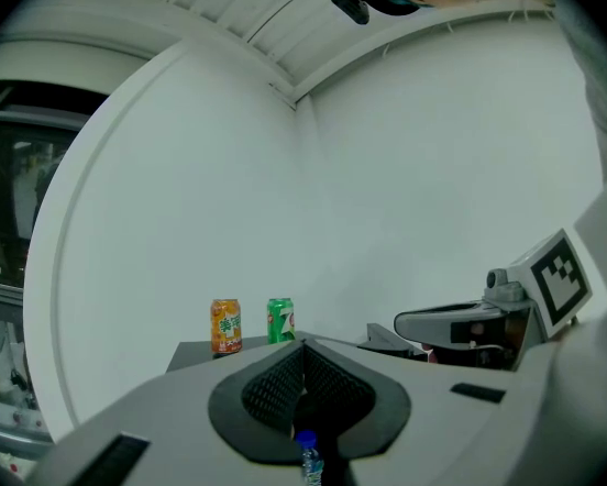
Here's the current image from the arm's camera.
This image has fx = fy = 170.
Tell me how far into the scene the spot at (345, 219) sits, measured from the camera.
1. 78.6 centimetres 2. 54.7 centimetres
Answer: 1
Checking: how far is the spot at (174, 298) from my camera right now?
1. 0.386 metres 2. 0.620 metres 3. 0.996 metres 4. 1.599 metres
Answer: 1
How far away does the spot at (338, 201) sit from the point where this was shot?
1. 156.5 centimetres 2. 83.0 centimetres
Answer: 2
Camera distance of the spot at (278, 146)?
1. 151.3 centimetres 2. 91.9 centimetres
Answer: 2
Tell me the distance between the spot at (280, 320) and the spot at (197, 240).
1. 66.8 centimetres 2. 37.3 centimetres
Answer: 2
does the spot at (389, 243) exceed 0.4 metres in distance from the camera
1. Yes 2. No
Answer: 1
